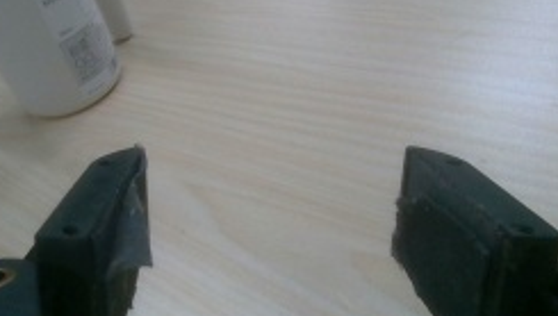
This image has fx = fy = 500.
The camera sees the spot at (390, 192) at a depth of twenty-one centimetres.
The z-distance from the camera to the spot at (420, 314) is seventeen centimetres.
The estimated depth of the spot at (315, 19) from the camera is thirty-three centimetres.
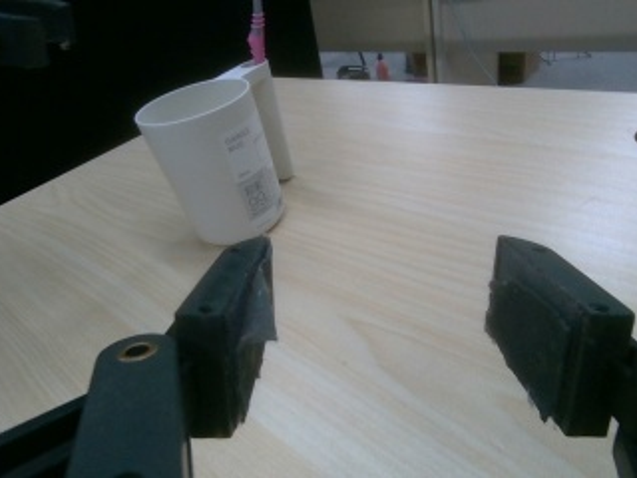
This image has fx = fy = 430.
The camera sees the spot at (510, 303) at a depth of nine centimetres.
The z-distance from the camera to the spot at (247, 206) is twenty-nine centimetres.
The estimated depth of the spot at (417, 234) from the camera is twenty-eight centimetres.
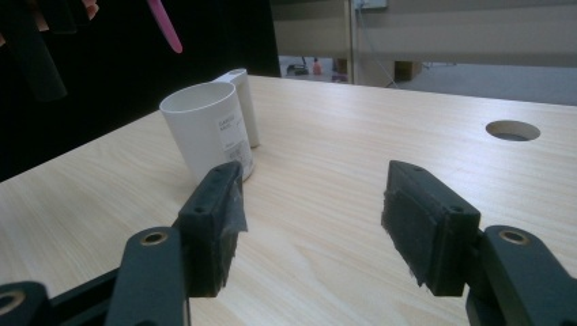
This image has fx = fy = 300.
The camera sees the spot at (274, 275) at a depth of twenty-two centimetres.
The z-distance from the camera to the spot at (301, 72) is two hundred fifty-eight centimetres.
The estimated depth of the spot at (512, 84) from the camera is one hundred ninety-one centimetres.
